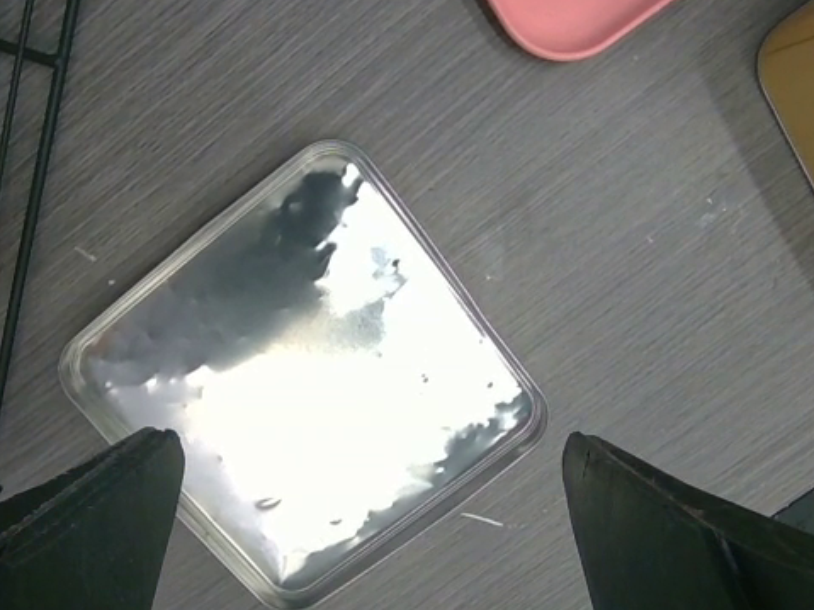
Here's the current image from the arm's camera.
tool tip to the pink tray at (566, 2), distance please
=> 251 mm
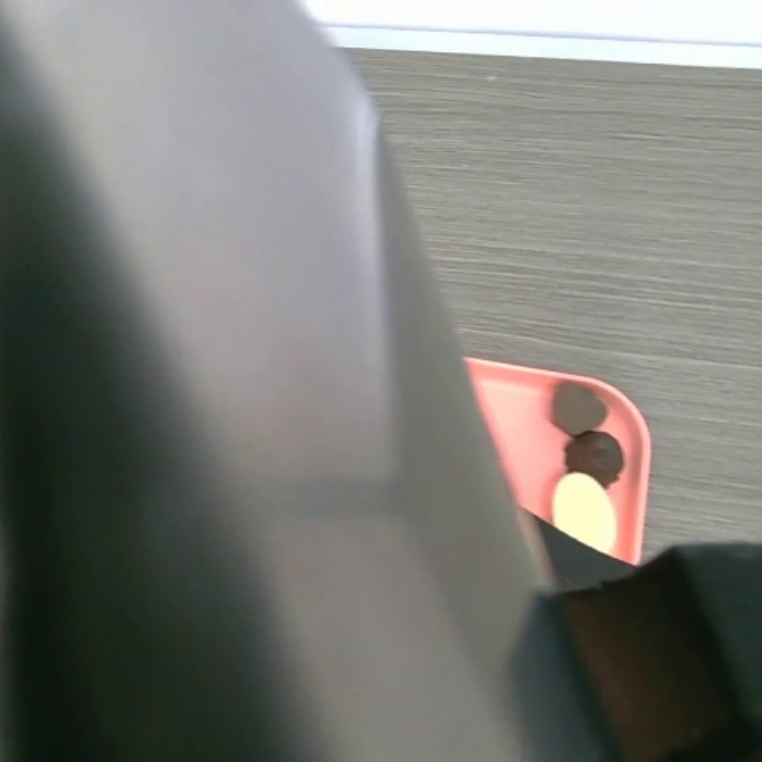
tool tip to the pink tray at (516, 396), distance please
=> 194 mm
